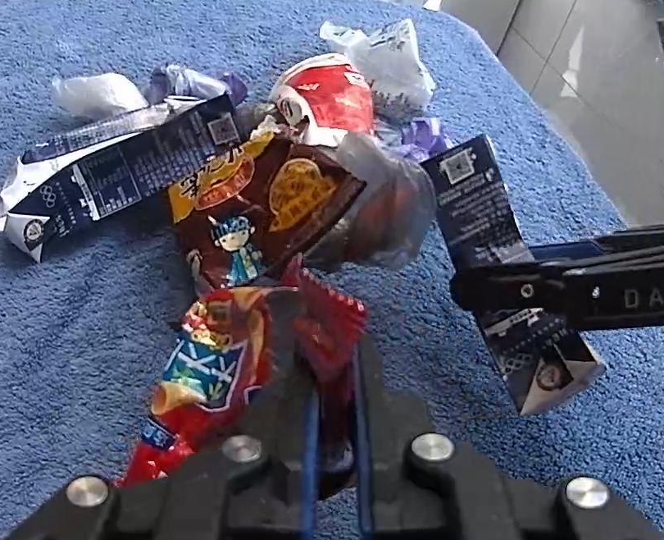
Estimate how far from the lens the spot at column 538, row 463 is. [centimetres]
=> ~21.9 centimetres
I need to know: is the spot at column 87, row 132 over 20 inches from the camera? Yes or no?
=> no
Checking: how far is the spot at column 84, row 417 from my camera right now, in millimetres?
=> ~189 millimetres
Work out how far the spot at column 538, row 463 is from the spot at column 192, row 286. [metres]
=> ~0.191 metres
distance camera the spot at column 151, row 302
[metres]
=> ~0.231 metres
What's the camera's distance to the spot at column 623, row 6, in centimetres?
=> ~74.5 centimetres
